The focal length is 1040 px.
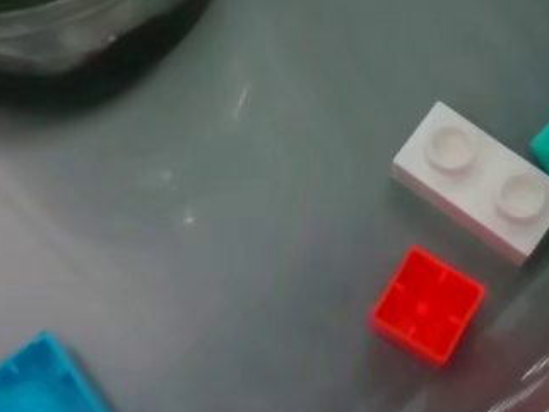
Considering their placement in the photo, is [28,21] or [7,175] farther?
[7,175]

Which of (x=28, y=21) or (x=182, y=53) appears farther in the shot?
(x=182, y=53)

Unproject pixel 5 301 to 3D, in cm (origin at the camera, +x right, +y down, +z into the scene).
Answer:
(-5.1, 1.8, 20.7)

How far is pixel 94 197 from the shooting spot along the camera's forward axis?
211 mm

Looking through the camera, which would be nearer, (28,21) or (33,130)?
(28,21)

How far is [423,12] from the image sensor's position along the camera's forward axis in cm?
21.6

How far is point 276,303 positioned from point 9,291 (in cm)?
5.1

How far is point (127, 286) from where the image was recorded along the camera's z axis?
0.206 m

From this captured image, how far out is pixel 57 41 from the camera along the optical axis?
185 millimetres

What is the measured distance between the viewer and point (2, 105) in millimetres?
215

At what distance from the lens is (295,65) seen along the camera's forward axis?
0.215 m

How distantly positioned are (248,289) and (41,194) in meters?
0.045

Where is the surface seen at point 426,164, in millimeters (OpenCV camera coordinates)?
(29, -8, 200)

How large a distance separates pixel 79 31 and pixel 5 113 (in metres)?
0.039

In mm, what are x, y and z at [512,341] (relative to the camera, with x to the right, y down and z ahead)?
(45, 26, 196)

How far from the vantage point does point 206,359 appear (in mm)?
202

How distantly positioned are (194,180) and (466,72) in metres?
0.060

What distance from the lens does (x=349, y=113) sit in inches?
8.33

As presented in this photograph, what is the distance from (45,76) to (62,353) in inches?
2.00

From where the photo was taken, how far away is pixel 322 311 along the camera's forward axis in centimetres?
20.3

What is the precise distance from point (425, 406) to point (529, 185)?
4.6 centimetres
